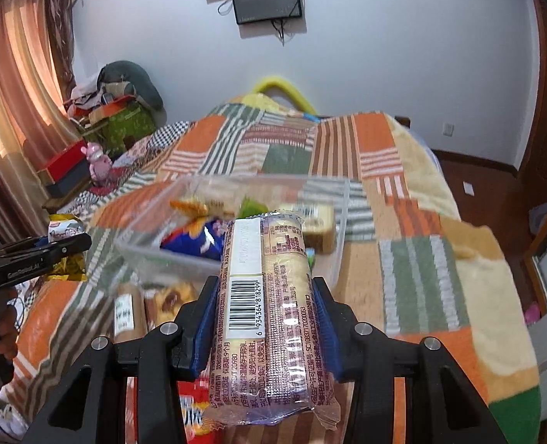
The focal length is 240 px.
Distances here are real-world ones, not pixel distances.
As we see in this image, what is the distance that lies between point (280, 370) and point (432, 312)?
0.682 ft

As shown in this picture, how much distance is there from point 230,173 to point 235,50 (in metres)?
1.206

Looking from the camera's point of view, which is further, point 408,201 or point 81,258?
point 408,201

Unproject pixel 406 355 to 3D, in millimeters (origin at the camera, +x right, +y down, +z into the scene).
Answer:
(47, 46, 64)

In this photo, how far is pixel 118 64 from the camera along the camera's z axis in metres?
1.208

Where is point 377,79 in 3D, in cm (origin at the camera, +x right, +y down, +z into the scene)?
(67.6, -91.1, 122.8)

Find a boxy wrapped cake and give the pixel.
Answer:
(319,221)

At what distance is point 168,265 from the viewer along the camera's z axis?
0.755ft

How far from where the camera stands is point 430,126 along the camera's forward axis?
134.6 cm

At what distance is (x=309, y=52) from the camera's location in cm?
119.7

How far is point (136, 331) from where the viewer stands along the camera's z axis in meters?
0.195

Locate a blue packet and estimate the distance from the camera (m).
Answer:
(193, 242), 0.246 m

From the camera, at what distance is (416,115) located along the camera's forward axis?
1.322 meters

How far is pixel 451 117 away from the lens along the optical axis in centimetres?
124.3

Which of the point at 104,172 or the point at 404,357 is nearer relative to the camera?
the point at 404,357

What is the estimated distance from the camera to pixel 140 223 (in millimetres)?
282

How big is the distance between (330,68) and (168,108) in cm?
122.0

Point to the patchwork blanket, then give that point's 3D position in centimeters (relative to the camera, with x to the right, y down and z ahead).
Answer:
(421, 275), at (16.8, 5.9, 22.7)

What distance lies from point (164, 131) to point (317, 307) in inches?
46.72

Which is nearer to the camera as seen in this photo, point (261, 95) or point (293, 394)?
point (293, 394)
